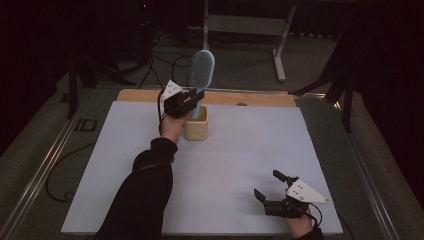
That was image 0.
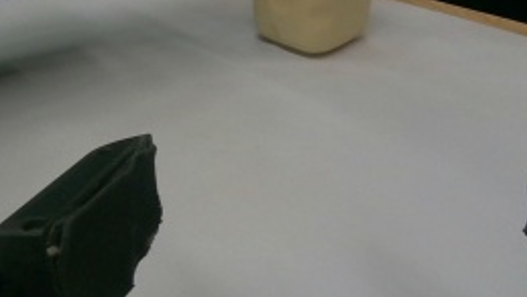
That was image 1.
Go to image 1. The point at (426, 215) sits 215 millimeters from the camera.
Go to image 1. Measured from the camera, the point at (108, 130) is 284 millimeters away.
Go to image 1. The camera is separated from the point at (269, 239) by 207 millimeters.
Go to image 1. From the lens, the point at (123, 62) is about 365 millimeters away.
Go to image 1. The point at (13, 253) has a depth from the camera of 65 millimeters.
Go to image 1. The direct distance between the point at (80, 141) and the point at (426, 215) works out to 203 millimeters.
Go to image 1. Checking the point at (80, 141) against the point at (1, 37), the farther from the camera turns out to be the point at (1, 37).
